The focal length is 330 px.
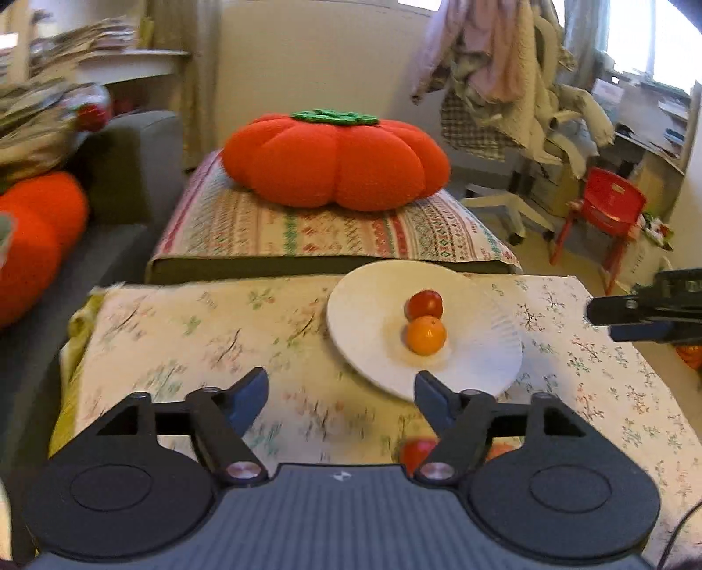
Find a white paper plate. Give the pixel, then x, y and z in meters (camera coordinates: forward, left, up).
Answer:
(372, 325), at (0.347, -0.033, -0.027)

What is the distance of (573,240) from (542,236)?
26.8 cm

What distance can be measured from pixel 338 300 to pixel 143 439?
0.924 ft

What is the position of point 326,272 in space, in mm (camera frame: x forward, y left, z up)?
(415, 19, 35)

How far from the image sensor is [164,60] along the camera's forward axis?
3.399 feet

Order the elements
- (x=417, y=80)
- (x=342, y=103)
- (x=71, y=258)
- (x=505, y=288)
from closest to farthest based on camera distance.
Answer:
(x=71, y=258)
(x=505, y=288)
(x=417, y=80)
(x=342, y=103)

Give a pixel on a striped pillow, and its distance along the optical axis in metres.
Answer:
[333, 237], 0.423 metres

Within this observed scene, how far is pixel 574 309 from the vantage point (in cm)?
45.0

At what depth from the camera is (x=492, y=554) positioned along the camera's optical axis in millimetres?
36

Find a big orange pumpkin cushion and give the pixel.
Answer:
(335, 162)

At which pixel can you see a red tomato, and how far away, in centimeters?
(423, 305), 35.0 centimeters

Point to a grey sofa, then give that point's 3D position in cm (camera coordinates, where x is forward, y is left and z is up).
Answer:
(118, 184), at (41.4, 35.9, 18.5)

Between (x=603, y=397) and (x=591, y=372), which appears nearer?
(x=603, y=397)

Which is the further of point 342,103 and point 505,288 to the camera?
point 342,103

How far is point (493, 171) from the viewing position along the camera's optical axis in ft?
6.19

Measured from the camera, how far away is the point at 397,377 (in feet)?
0.94

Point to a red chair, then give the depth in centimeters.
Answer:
(605, 211), 99.2 centimeters

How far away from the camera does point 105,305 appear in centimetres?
29.8

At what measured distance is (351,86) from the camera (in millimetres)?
1596

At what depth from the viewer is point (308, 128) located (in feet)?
1.33

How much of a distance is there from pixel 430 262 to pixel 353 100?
1635 mm

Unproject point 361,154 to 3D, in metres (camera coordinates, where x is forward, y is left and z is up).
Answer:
(0.388, -0.026, 0.185)

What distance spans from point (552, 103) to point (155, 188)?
1354 millimetres
